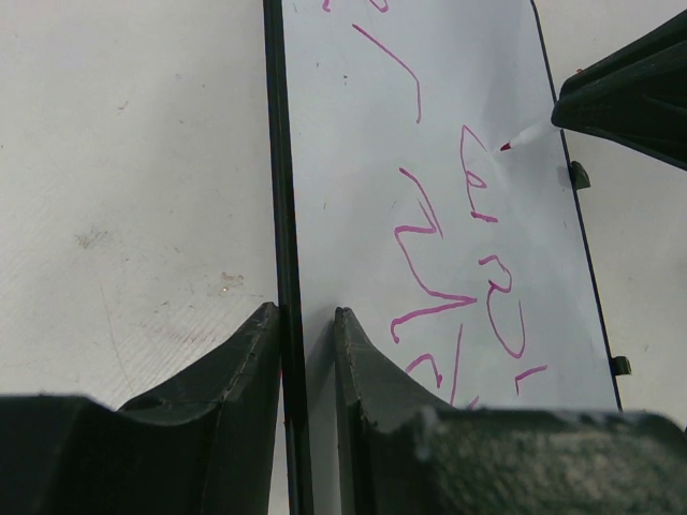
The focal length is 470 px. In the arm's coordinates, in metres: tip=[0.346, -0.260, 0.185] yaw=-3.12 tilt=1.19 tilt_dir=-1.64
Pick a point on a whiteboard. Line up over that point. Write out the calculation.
Whiteboard: at (440, 240)
Where the gripper would land: (306, 316)
Error right in the picture ~ 0.064 m
Error up in the picture ~ 0.042 m
Picture right, in the arm's axes = (cos(yaw), sin(yaw)) = (cos(-3.12), sin(-3.12)) = (-1.000, -0.022)
Picture up, in the arm's axes = (-sin(yaw), cos(yaw)) = (0.022, -1.000)
Move = error right * picture right + error up * picture up = 0.064 * (-1.000, -0.022) + 0.042 * (0.022, -1.000) = (-0.063, -0.043) m
Goal = tip + move = (0.346, -0.260) + (-0.063, -0.043) = (0.283, -0.303) m
Distance to move = sqrt((-0.063)**2 + (-0.043)**2) = 0.076 m
Already lined up (within 0.02 m)? 0.076 >= 0.02, so no
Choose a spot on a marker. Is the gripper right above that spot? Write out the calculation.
Marker: at (535, 134)
Where the gripper would land: (306, 316)
Error right in the picture ~ 0.170 m
Error up in the picture ~ 0.147 m
Picture right, in the arm's axes = (cos(yaw), sin(yaw)) = (cos(-3.12), sin(-3.12)) = (-1.000, -0.022)
Picture up, in the arm's axes = (-sin(yaw), cos(yaw)) = (0.022, -1.000)
Move = error right * picture right + error up * picture up = 0.170 * (-1.000, -0.022) + 0.147 * (0.022, -1.000) = (-0.167, -0.151) m
Goal = tip + move = (0.346, -0.260) + (-0.167, -0.151) = (0.179, -0.411) m
Distance to move = sqrt((-0.167)**2 + (-0.151)**2) = 0.225 m
Lined up (within 0.02 m)? 0.225 >= 0.02, so no
